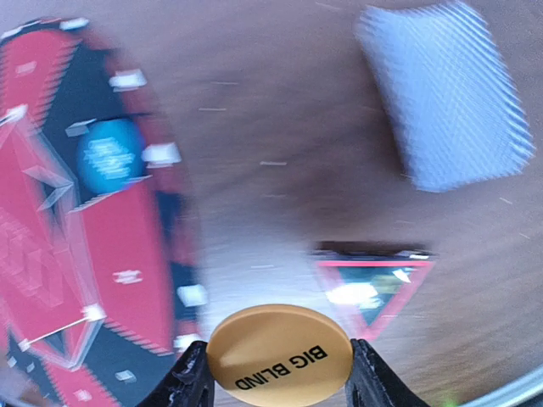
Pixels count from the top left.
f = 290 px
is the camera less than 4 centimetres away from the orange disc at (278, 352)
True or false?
False
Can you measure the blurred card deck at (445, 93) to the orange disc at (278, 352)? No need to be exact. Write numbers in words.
Twelve centimetres
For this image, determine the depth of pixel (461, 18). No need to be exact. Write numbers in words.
Ten centimetres
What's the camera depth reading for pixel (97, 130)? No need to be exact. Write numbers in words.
Seventeen centimetres
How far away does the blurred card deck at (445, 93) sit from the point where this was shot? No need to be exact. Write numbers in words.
Eleven centimetres
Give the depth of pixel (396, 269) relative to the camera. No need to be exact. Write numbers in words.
Fourteen centimetres
